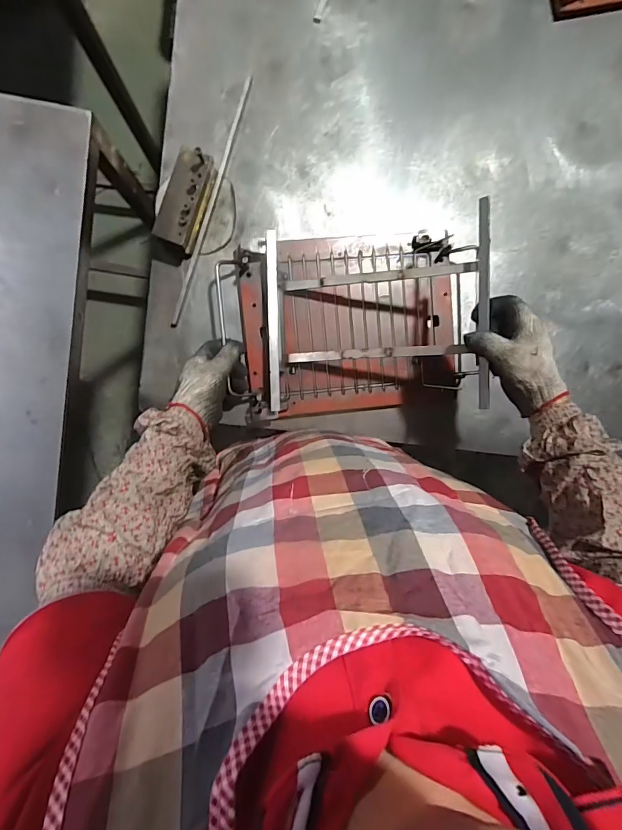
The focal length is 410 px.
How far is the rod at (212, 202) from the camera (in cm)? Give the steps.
Edges: (252, 77), (173, 326)
True span ≈ 36.5 cm
Span in the image = sqrt((252 - 173)^2 + (326 - 77)^2) = 261 px
Depth = focal length * true span / span in the image = 410 * 36.5 / 261 = 57.3 cm
